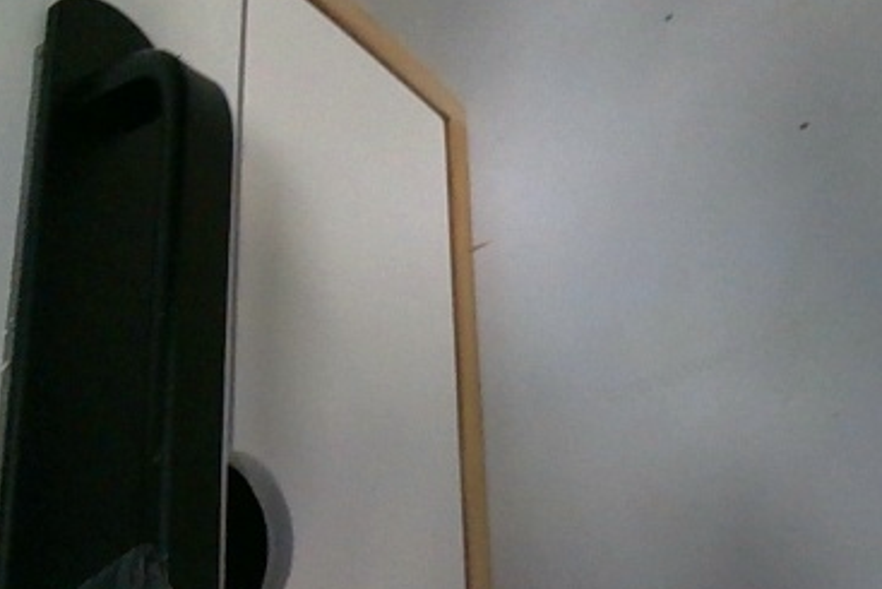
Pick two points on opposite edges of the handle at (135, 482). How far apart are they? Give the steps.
Real size ≈ 4.3 cm
Endpoints: (0, 479), (224, 485)
Apparent size = √((224 − 0)² + (485 − 479)²) = 224 px
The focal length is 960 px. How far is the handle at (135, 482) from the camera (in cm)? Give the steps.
Depth = focal length × real size / apparent size = 960 × 4.3 / 224 = 18.4 cm
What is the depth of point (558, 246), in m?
0.35
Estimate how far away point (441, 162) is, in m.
0.37
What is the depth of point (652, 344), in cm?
31.8
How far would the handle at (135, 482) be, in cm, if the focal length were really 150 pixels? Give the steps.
Depth = focal length × real size / apparent size = 150 × 4.3 / 224 = 2.9 cm
